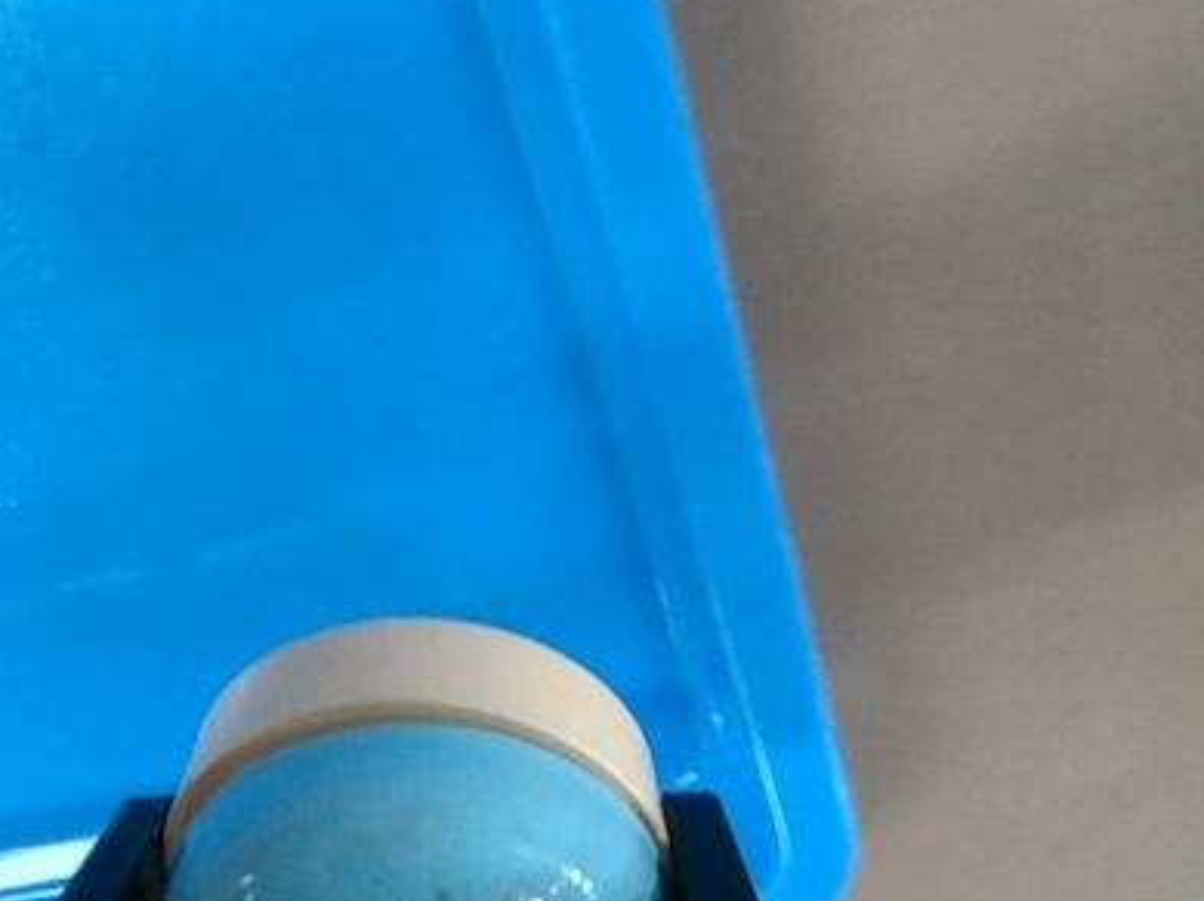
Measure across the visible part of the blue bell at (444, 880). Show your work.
True size ≈ 5.2 cm
Edges: (168, 880), (665, 880)
Size in the image = 665 - 168 = 497 px
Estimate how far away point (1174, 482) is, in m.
0.208
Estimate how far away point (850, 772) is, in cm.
24.5
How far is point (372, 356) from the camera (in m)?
0.203
